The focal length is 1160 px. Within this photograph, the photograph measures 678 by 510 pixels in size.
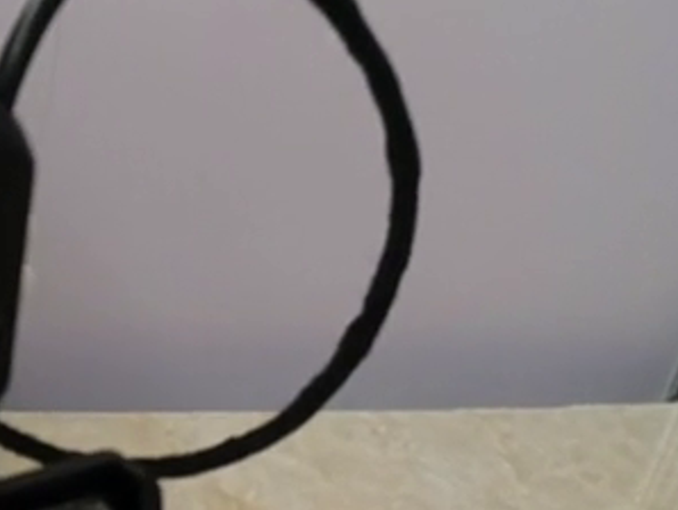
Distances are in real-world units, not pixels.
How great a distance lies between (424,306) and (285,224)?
5.12 inches

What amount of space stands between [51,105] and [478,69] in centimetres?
26.6

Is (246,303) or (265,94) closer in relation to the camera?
(265,94)

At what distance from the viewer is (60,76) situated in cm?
62.9

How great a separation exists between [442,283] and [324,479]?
0.180m

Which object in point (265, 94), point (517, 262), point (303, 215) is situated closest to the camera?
point (265, 94)

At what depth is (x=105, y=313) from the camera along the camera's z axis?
2.354 ft

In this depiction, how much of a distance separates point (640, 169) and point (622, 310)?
0.119m

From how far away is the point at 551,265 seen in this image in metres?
0.825

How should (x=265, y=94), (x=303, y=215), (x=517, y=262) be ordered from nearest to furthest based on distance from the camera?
(x=265, y=94)
(x=303, y=215)
(x=517, y=262)

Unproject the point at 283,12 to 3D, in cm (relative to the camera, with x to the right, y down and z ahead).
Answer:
(-3.1, -13.9, 65.7)

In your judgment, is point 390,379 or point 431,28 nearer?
point 431,28

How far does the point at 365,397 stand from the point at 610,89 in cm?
27.2

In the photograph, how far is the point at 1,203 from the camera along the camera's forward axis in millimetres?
133

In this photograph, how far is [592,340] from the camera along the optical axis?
87.8cm

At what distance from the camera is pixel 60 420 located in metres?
0.671

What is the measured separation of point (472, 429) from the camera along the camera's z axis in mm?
766

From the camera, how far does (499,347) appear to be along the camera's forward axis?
0.847m

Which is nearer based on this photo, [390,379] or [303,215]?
[303,215]

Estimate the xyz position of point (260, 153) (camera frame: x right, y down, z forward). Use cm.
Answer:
(-4.7, -6.1, 69.8)

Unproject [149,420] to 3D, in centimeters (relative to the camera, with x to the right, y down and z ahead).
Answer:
(-11.4, 10.0, 69.3)

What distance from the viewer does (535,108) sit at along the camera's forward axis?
75.2 cm

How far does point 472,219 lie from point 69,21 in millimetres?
306
